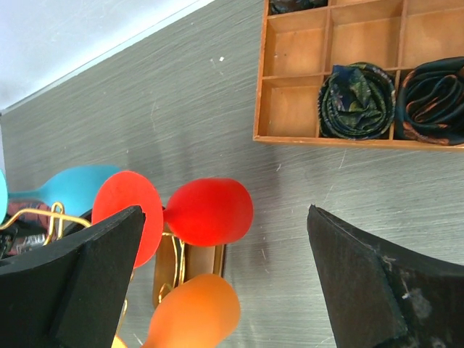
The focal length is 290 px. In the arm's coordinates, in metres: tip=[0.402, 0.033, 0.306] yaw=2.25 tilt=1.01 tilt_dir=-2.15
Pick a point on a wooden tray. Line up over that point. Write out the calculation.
Wooden tray: pixel (303, 43)
Going straight down, the gripper lands at: (315, 201)
Error right in the picture ≈ -0.009 m
Error up in the picture ≈ 0.231 m
Picture right, in the arm's axes = (cos(yaw), sin(yaw)) = (cos(2.25), sin(2.25)) = (-0.628, 0.778)
Picture up, in the arm's axes = (-sin(yaw), cos(yaw)) = (-0.778, -0.628)
Move = error right × picture right + error up × picture up = -0.009 × (-0.628, 0.778) + 0.231 × (-0.778, -0.628) = (-0.174, -0.152) m
Goal = tip + move = (0.402, 0.033) + (-0.174, -0.152) = (0.228, -0.119) m
Length of the move = √((-0.174)² + (-0.152)²) = 0.231 m
Lined up already (within 0.02 m)? 0.231 ≥ 0.02, so no
